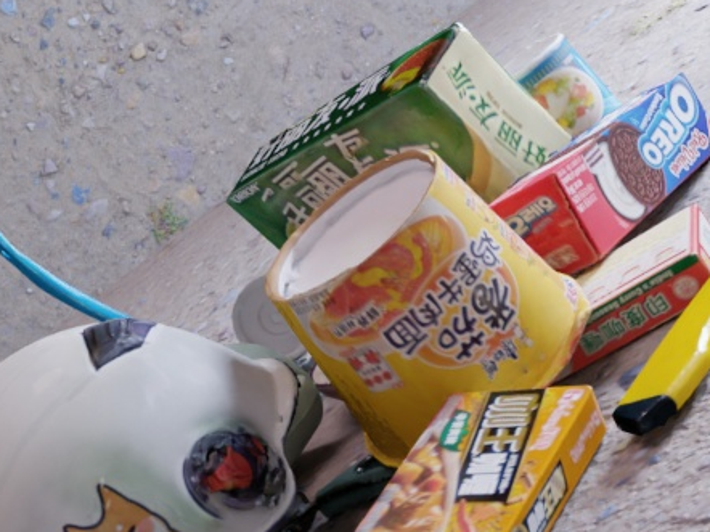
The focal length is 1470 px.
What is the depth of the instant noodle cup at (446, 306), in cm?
74.7
